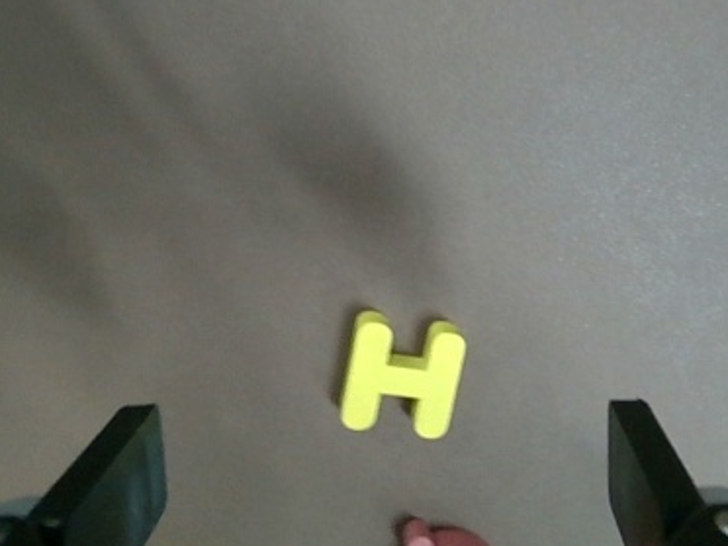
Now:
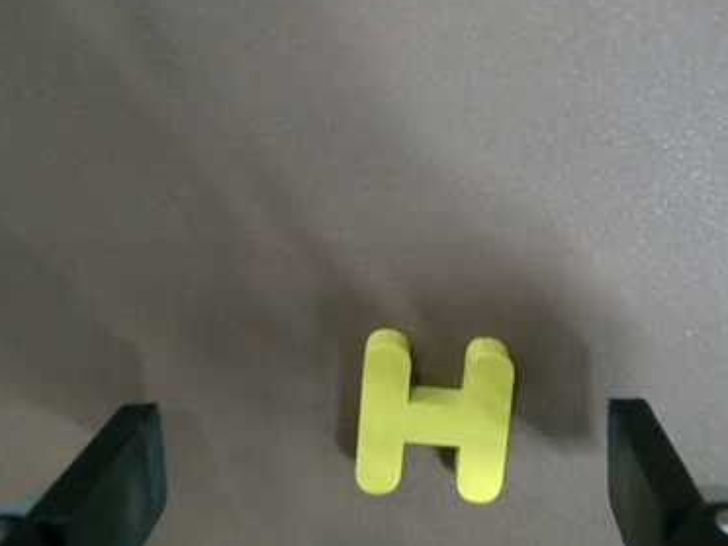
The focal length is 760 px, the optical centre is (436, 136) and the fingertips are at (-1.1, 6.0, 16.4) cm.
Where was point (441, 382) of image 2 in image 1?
[410, 351]
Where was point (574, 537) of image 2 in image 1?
[491, 467]
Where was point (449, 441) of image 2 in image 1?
[413, 394]
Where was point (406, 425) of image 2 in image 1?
[382, 381]
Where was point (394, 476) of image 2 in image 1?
[370, 417]
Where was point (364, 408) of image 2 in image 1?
[353, 367]
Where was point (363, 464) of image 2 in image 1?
[347, 408]
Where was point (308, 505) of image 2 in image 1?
[301, 439]
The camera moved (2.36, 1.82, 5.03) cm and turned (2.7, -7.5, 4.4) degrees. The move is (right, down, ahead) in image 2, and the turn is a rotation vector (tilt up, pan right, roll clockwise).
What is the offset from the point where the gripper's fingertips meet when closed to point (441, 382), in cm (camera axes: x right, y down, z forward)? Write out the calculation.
In image 1: (410, 351)
Lens distortion: small
Without the rotation = (410, 351) rotated by (-2.7, 7.5, -4.4) degrees = (528, 389)
Shift in x = 528 - 441 = 87 px
Pixels from centre = 528 - 436 = 92 px
Depth = (focal length * move right - pixels from centre * move ahead) / shift = (760 * 2.36 - 92 * 5.03) / 87 = (1793.6 - 462.76) / 87 = 1330.84 / 87 = 15.3 cm
Right of the camera = (x - centre x) * depth / focal length = (441 - 436) * 15.3 / 760 = 0.1 cm
Down from the camera = (y - centre y) * depth / focal length = (382 - 136) * 15.3 / 760 = 5.0 cm
From the fingertips = (right, down, depth) - fingertips = (0.1, 5.0, 15.3) - (-1.1, 6.0, 16.4) = (1.2, -1.0, -1.1) cm
Between the fingers? maybe
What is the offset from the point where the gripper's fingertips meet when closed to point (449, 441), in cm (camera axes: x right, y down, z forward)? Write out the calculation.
In image 1: (413, 394)
Lens distortion: small
Without the rotation = (413, 394) rotated by (-2.7, 7.5, -4.4) degrees = (535, 434)
Shift in x = 535 - 449 = 86 px
Pixels from centre = 535 - 436 = 99 px
Depth = (focal length * move right - pixels from centre * move ahead) / shift = (760 * 2.36 - 99 * 5.03) / 86 = (1793.6 - 497.97) / 86 = 1295.63 / 86 = 15.1 cm
Right of the camera = (x - centre x) * depth / focal length = (449 - 436) * 15.1 / 760 = 0.3 cm
Down from the camera = (y - centre y) * depth / focal length = (441 - 136) * 15.1 / 760 = 6.1 cm
From the fingertips = (right, down, depth) - fingertips = (0.3, 6.1, 15.1) - (-1.1, 6.0, 16.4) = (1.4, 0.1, -1.3) cm
Between the fingers? yes
